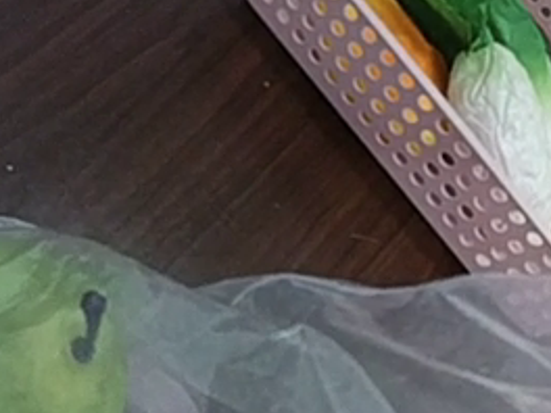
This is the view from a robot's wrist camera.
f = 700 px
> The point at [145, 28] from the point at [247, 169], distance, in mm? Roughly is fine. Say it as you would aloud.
ninety-seven millimetres
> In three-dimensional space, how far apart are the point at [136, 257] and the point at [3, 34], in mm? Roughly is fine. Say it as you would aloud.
one hundred thirty-seven millimetres
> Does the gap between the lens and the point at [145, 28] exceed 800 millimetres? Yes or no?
no
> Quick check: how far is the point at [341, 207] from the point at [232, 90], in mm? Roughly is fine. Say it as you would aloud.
eighty-eight millimetres
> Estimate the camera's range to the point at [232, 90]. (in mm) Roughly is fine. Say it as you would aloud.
three hundred eighty-four millimetres
